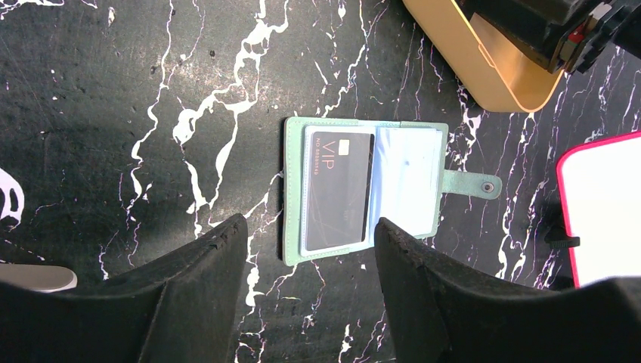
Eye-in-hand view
How long is the stowed card located at <339, 149>? Use cm. -> roughly 9.0 centimetres
Please determine how far apart the sage-green folding card holder located at <472, 184> and the stowed card located at <339, 149> are. Use cm. -> roughly 14.3 centimetres
Which of the stowed card located at <339, 149> and the sage-green folding card holder is at the greater distance from the camera? -> the sage-green folding card holder
